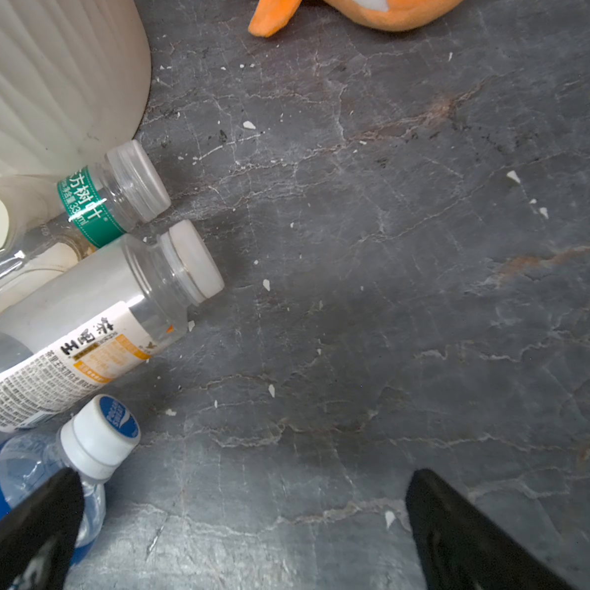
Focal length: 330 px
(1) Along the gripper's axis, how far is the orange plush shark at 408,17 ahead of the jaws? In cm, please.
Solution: 16.3
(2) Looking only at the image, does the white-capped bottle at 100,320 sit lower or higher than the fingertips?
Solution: Higher
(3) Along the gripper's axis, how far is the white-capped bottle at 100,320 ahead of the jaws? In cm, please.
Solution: 6.7
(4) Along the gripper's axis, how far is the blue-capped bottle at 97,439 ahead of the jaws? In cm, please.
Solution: 4.3
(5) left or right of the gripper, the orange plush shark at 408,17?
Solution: right
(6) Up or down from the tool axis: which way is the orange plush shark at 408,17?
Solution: up
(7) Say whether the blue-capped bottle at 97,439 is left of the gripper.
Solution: Yes
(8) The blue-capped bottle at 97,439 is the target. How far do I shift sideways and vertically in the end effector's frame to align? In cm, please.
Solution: 6.4 left / 3.3 down
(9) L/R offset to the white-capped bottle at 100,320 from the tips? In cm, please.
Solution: 6.3 left
